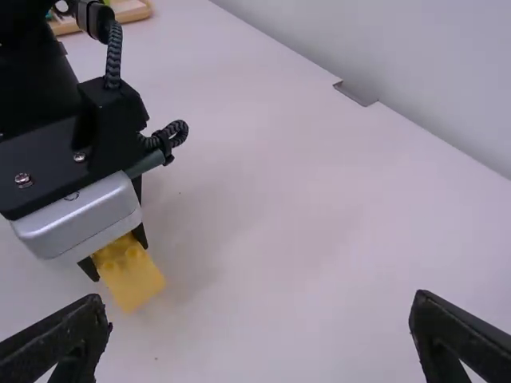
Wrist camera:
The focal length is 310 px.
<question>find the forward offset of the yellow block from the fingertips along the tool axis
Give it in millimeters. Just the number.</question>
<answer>92</answer>
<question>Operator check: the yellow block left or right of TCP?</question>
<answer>left</answer>
